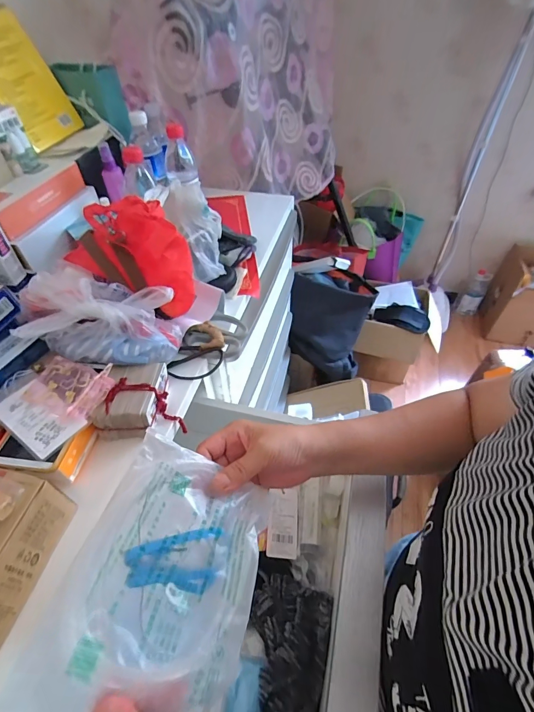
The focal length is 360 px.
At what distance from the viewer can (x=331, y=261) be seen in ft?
4.00

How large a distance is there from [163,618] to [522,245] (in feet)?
6.97

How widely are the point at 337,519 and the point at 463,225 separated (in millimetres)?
1568

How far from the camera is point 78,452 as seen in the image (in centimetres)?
42.3

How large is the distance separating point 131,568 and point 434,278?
1.88 meters

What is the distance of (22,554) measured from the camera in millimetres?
334

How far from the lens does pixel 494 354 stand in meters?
1.11

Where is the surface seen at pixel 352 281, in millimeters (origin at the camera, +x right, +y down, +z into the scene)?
(322, -276, 1370)

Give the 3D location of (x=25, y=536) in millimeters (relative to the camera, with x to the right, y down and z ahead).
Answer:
(-231, 174, 335)

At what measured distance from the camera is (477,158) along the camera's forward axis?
4.578ft

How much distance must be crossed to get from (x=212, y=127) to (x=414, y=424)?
30.53 inches

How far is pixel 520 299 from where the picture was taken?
1670mm

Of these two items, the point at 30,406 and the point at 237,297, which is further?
the point at 237,297

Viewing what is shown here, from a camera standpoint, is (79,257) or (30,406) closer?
(30,406)

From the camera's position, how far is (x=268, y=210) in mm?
1013

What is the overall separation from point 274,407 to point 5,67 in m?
1.05

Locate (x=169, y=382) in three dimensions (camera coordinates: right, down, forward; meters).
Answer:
(-0.146, 0.042, 0.536)

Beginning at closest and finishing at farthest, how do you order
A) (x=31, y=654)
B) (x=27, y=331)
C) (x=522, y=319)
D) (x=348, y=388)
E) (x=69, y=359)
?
1. (x=31, y=654)
2. (x=27, y=331)
3. (x=69, y=359)
4. (x=348, y=388)
5. (x=522, y=319)

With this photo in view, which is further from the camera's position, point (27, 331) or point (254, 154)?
point (254, 154)

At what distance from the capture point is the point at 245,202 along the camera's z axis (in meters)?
0.96

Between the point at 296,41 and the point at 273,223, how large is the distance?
1.498 feet

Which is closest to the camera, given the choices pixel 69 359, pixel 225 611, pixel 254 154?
pixel 225 611

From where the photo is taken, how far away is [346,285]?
1393 millimetres
